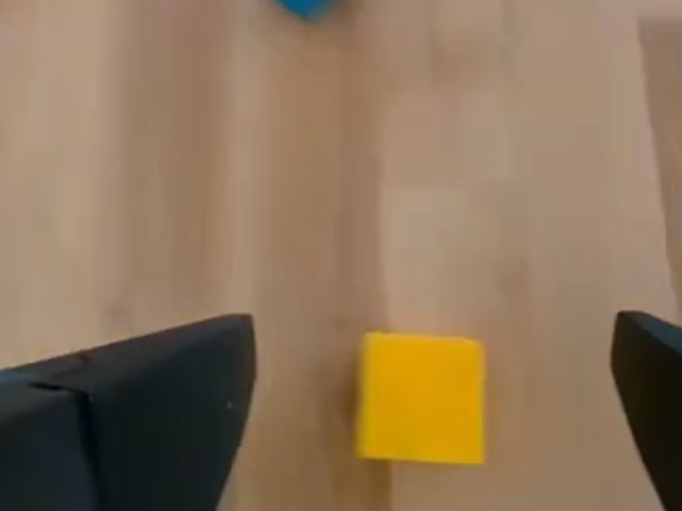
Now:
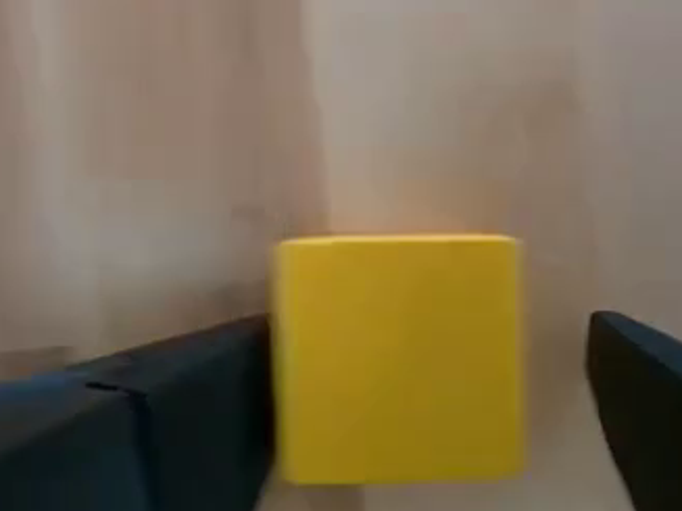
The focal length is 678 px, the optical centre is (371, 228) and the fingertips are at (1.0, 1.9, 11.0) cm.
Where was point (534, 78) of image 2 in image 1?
[504, 261]
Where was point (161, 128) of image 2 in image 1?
[297, 273]
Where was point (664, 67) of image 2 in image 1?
[576, 263]
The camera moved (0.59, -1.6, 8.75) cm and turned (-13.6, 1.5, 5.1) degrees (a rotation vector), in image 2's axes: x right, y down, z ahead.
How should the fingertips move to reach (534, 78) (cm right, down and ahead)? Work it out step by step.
In image 1: (504, 261)
Lens distortion: small
Without the rotation = (504, 261) rotated by (13.6, -1.5, -5.1) degrees = (483, 87)
Parallax in x = 483 - 534 = -51 px
Pixels from centre = 483 - 371 = 112 px
Depth = (focal length × move right - pixels from centre × move ahead) / parallax = (678 × 0.59 - 112 × 8.75) / (-51) = (400.02 - 980) / (-51) = -579.98 / (-51) = 11.4 cm
Right of the camera = (x - centre x) × depth / focal length = (534 - 371) × 11.4 / 678 = 2.7 cm
Down from the camera = (y - centre y) × depth / focal length = (78 - 228) × 11.4 / 678 = -2.5 cm
Offset = (right, down, depth) - fingertips = (2.7, -2.5, 11.4) - (1.0, 1.9, 11.0) = (1.7, -4.4, 0.4) cm
If I closed now, would that point be between the fingertips? no
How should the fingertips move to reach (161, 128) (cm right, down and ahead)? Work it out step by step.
In image 1: (297, 273)
Lens distortion: small
Without the rotation = (297, 273) rotated by (13.6, -1.5, -5.1) degrees = (275, 118)
Parallax in x = 275 - 161 = 114 px
Pixels from centre = 275 - 371 = -96 px
Depth = (focal length × move right - pixels from centre × move ahead) / parallax = (678 × 0.59 - (-96) × 8.75) / 114 = (400.02 - (-840)) / 114 = 1240.02 / 114 = 10.9 cm
Right of the camera = (x - centre x) × depth / focal length = (161 - 371) × 10.9 / 678 = -3.4 cm
Down from the camera = (y - centre y) × depth / focal length = (128 - 228) × 10.9 / 678 = -1.6 cm
Offset = (right, down, depth) - fingertips = (-3.4, -1.6, 10.9) - (1.0, 1.9, 11.0) = (-4.4, -3.5, -0.1) cm
If I closed now, would that point be between the fingertips? no
